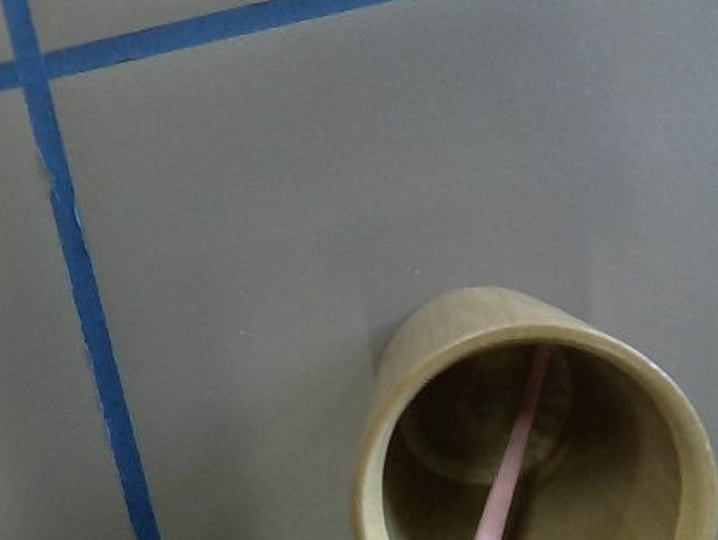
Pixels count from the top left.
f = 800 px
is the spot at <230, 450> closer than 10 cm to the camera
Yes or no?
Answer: no
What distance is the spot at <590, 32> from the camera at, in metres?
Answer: Roughly 0.292 m.
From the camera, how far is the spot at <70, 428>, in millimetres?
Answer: Maybe 310 mm.
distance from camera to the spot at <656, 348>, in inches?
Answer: About 11.7 in.
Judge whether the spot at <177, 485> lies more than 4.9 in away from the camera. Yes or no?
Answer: yes
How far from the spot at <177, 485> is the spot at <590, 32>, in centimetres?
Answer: That's roughly 23.0 cm.
